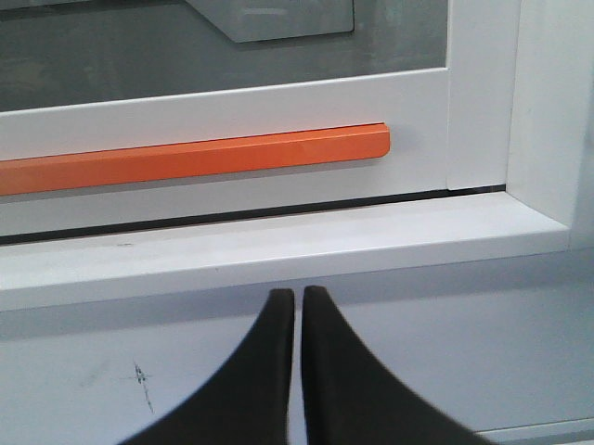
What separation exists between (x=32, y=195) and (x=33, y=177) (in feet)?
0.074

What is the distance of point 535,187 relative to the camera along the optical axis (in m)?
0.378

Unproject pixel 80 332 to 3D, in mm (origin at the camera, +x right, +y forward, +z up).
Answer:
(-174, 369, -98)

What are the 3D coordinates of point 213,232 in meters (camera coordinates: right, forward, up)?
(-0.071, 0.385, -0.019)

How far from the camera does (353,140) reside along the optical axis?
36.5 cm

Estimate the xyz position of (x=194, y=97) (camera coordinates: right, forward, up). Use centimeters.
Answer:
(-8.1, 36.2, 8.9)

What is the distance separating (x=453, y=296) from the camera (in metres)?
0.380

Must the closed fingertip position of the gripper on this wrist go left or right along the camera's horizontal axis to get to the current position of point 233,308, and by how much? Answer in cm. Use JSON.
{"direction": "left", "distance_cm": 5.2}

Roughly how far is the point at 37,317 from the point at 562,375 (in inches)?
17.86

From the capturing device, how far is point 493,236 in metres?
0.351

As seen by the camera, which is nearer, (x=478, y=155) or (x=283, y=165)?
(x=283, y=165)

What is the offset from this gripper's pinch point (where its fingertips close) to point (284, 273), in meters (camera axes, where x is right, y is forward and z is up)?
(-0.010, 0.237, -0.020)

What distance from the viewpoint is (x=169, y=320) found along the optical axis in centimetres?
37.1

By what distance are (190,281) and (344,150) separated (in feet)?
0.521

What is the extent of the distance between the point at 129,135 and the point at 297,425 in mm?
296

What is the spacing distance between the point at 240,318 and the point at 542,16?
1.064 feet

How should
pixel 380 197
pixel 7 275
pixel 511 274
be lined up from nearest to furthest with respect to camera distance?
1. pixel 7 275
2. pixel 511 274
3. pixel 380 197

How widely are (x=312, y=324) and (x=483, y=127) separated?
0.338 metres

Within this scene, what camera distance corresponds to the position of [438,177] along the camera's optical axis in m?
0.404

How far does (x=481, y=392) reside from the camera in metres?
0.421

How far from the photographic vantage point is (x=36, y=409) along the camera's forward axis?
394mm

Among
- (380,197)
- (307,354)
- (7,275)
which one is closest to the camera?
(307,354)

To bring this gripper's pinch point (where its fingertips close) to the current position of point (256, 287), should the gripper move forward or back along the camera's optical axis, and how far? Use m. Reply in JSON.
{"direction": "forward", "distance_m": 0.243}

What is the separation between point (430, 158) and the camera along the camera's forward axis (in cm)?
39.7

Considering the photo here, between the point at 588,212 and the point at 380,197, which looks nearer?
the point at 588,212

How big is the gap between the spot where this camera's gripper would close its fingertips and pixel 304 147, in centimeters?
25.6
